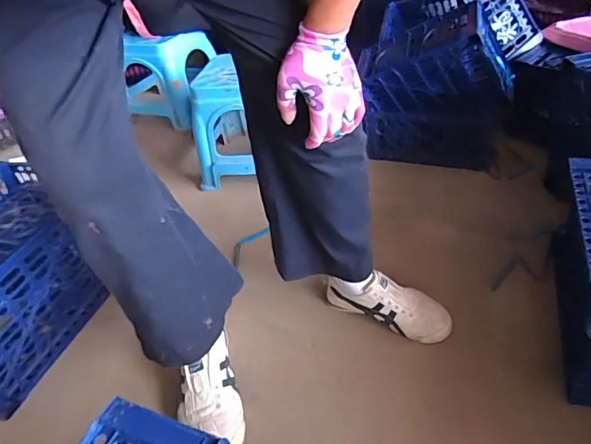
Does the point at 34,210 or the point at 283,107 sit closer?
the point at 283,107

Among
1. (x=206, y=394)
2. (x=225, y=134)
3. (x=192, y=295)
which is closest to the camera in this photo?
(x=192, y=295)

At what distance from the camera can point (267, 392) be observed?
2.663 feet

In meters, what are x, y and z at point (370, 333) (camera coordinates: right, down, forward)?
(0.146, 0.206, 0.866)

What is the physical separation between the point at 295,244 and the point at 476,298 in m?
0.376

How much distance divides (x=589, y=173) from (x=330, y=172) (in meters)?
0.474

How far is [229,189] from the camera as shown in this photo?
1.259 meters

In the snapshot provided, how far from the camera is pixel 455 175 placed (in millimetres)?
1160

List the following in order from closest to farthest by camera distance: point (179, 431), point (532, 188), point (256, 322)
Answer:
point (179, 431) < point (256, 322) < point (532, 188)

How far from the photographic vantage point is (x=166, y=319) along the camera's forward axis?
0.654 meters

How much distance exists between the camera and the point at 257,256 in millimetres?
1040

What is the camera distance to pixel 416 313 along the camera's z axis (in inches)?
31.91

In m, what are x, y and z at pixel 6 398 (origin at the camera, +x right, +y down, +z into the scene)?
(-0.480, 0.291, 0.889)

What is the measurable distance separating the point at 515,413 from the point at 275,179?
1.695 feet

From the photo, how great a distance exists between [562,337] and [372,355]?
33.6cm

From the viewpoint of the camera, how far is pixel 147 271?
0.601 m

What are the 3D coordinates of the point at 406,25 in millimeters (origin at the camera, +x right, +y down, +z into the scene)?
(341, -606, 1298)

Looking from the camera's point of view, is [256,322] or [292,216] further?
[256,322]

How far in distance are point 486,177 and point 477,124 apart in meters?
0.146

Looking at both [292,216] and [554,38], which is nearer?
[292,216]

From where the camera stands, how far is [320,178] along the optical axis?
27.00 inches

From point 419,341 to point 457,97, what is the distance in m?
0.621

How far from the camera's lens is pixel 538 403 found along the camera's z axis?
2.260ft
